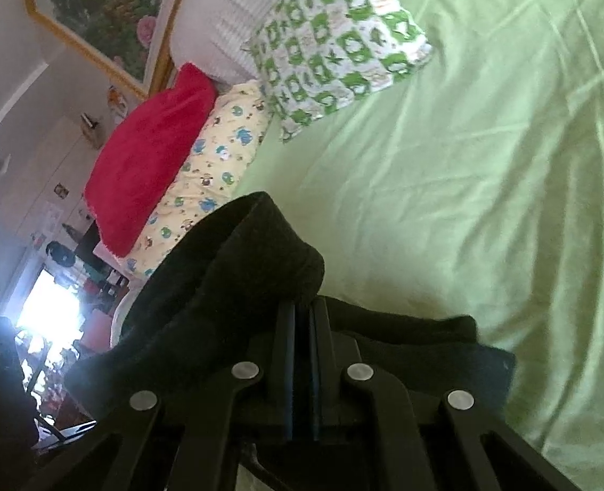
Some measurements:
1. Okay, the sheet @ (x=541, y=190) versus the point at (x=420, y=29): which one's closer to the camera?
sheet @ (x=541, y=190)
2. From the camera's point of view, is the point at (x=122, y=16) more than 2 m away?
No.
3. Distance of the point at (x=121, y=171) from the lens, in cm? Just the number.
63.3
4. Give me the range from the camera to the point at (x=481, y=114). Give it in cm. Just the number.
23.5
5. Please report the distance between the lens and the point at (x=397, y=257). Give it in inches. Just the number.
9.4
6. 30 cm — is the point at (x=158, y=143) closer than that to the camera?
No.
